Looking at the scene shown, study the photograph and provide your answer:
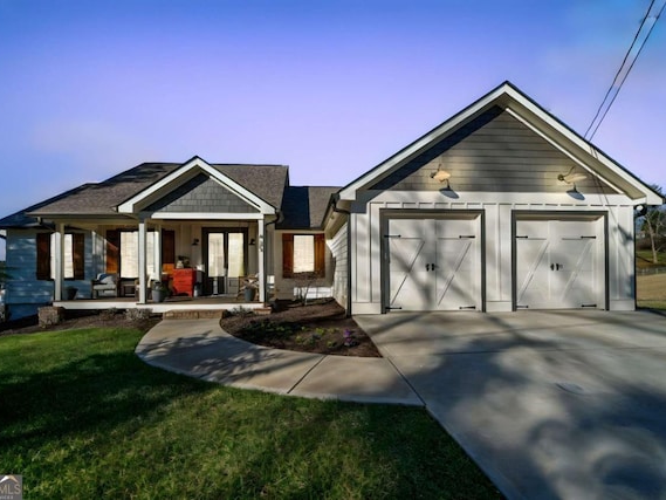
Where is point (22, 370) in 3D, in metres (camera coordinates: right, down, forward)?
(-4.61, 1.79, 4.77)

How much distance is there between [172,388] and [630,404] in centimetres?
499

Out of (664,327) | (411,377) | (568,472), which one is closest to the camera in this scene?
(568,472)

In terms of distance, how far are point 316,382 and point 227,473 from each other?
1.80 m

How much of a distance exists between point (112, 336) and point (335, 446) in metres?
6.17

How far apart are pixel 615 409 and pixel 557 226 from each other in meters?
6.83

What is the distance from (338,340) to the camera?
235 inches

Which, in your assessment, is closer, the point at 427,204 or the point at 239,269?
the point at 427,204

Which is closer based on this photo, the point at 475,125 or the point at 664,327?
the point at 664,327

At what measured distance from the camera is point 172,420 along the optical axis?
313cm

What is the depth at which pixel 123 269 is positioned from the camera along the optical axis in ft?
37.9

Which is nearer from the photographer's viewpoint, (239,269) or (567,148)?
(567,148)

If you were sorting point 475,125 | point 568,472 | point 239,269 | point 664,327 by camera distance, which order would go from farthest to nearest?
point 239,269, point 475,125, point 664,327, point 568,472

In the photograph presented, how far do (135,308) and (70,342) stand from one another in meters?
2.43

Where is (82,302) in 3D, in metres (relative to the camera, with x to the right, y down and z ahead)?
(-7.09, 1.49, 9.14)

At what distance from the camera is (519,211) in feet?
28.8

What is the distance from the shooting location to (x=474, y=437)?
2809 millimetres

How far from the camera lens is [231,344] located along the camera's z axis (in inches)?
232

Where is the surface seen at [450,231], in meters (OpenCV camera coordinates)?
(3.03, -0.48, 8.74)

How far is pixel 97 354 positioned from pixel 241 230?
6792 mm

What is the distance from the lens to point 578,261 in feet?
29.5

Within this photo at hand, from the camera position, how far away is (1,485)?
91.8 inches

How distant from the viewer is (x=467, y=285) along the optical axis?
28.5ft
